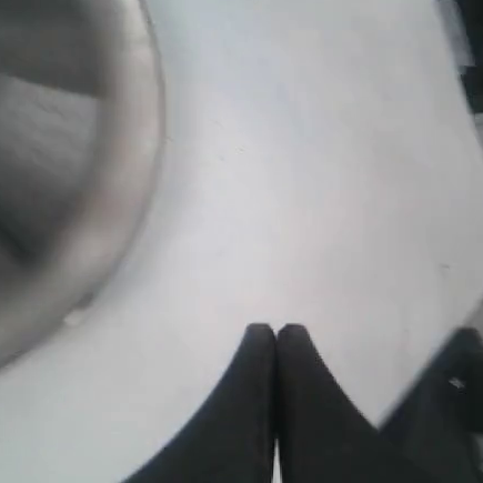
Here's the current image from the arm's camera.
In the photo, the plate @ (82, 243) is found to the left of the gripper.
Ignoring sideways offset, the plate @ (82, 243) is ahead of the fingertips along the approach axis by 11.1 cm.
